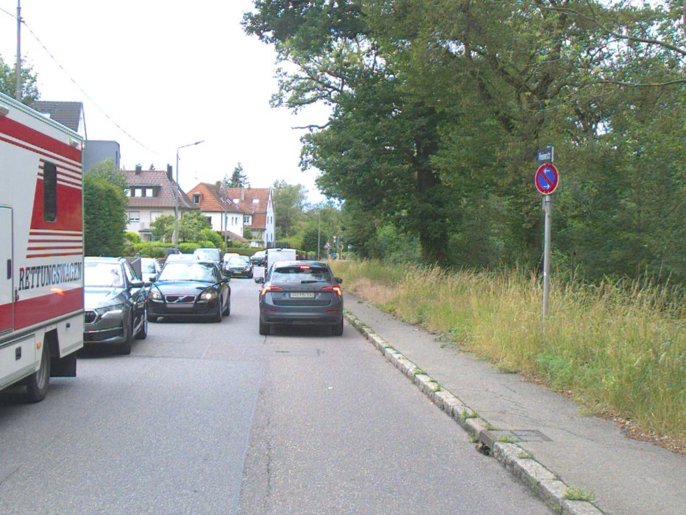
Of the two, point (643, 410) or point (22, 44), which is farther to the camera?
point (22, 44)

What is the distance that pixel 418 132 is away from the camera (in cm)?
3396

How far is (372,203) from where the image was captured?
35.5 m

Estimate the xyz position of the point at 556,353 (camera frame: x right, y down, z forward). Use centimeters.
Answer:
(258, 111, 1149)

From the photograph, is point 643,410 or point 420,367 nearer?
point 643,410

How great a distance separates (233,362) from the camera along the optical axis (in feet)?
46.1

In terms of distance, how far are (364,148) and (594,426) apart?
84.3ft

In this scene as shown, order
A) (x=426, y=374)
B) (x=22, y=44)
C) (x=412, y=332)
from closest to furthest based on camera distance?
(x=426, y=374) → (x=412, y=332) → (x=22, y=44)

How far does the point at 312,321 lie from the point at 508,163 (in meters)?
9.34

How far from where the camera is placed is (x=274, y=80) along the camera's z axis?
68.5 meters

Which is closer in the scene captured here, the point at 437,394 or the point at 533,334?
the point at 437,394

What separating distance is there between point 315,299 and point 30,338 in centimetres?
950

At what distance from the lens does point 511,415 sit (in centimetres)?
884

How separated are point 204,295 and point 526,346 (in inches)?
427

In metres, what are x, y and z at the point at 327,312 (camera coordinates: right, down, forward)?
(-0.29, 1.01, 18.07)

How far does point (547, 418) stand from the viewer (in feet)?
29.1

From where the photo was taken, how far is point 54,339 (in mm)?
10059

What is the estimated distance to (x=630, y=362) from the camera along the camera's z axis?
29.9 feet

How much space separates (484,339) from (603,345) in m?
3.74

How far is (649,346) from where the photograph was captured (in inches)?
353

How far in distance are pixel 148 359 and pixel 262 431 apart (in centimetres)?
628

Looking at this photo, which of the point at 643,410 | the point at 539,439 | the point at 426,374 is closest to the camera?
the point at 539,439

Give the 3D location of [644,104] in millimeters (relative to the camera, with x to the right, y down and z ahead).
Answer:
(6742, -3263, 21342)
